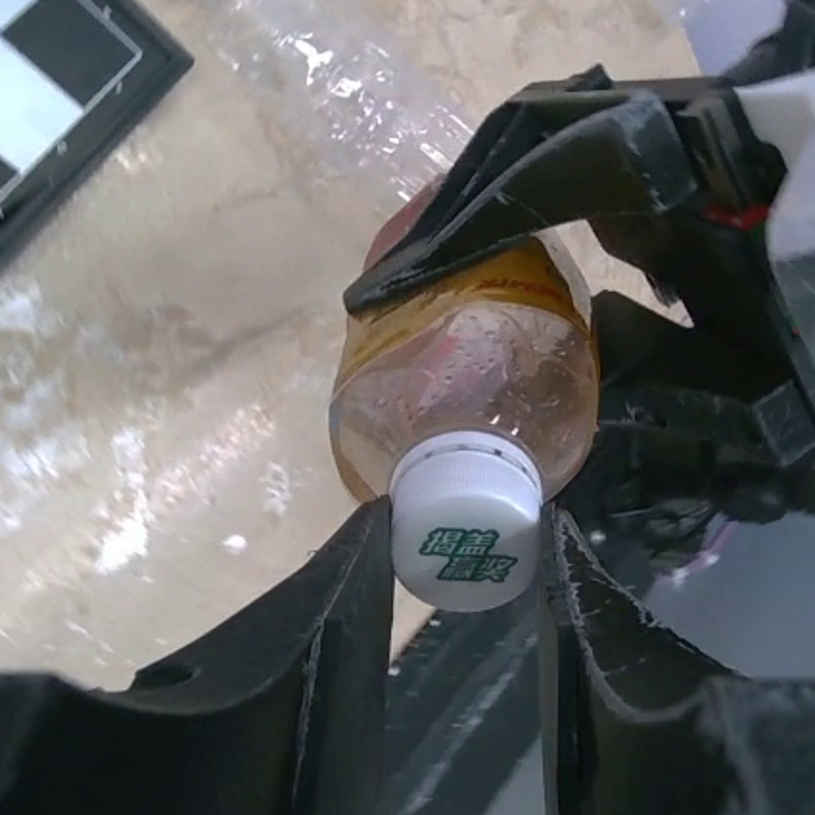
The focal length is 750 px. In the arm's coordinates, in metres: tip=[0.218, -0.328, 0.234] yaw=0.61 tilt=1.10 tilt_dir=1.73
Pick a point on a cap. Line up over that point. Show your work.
Cap: pixel (465, 488)
Where the gripper would land: (136, 482)
Gap right in the image: about -0.012 m (measured in the arm's xy plane; from this camera angle, the point appears right of the landing spot)
Gap up in the image: about 0.006 m
Image right, in the arm's axes = (cos(yaw), sin(yaw)) = (cos(0.61), sin(0.61)) = (0.820, 0.573)
Image up, in the arm's axes = (-sin(yaw), cos(yaw)) = (-0.573, 0.820)
Move = gap right * image right + gap up * image up = -0.012 * (0.820, 0.573) + 0.006 * (-0.573, 0.820) = (-0.013, -0.002) m
Target = tip + move = (0.218, -0.328) + (-0.013, -0.002) = (0.205, -0.330) m
Length of the move = sqrt((-0.013)^2 + (-0.002)^2) = 0.013 m
Lined up already (within 0.02 m)? 0.013 < 0.02, so yes
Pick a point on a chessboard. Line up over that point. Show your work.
Chessboard: pixel (39, 58)
Where the gripper would land: (136, 482)
Gap right in the image: about -0.049 m
Gap up in the image: about 0.159 m
Image right, in the arm's axes = (cos(yaw), sin(yaw)) = (cos(0.61), sin(0.61)) = (0.820, 0.573)
Image up, in the arm's axes = (-sin(yaw), cos(yaw)) = (-0.573, 0.820)
Move = gap right * image right + gap up * image up = -0.049 * (0.820, 0.573) + 0.159 * (-0.573, 0.820) = (-0.131, 0.102) m
Target = tip + move = (0.218, -0.328) + (-0.131, 0.102) = (0.087, -0.226) m
Length of the move = sqrt((-0.131)^2 + 0.102^2) = 0.166 m
Lined up already (within 0.02 m)? 0.166 >= 0.02, so no
